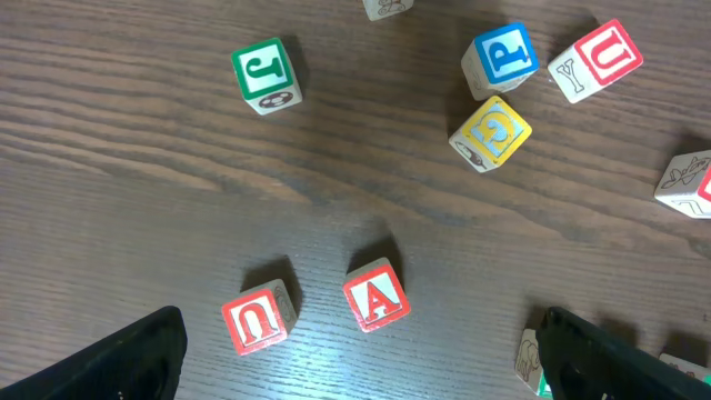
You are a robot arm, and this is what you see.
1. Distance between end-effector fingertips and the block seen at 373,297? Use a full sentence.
From the end effector fingertips to the block seen at 373,297 it is 0.11 m.
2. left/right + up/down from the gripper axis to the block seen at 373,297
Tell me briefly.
Go 0.01 m to the right and 0.06 m down.
